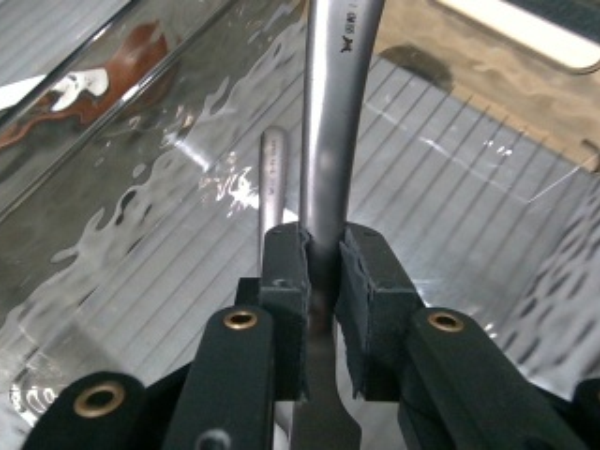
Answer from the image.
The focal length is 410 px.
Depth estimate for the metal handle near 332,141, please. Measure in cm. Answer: About 8.1 cm.
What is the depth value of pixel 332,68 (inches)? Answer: Its depth is about 3.0 in.
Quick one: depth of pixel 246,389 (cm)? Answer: 5.3 cm or so.
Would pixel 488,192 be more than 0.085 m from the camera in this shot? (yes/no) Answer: Yes
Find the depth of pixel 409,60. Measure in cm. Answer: About 21.8 cm.
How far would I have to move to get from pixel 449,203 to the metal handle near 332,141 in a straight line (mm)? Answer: ~127 mm
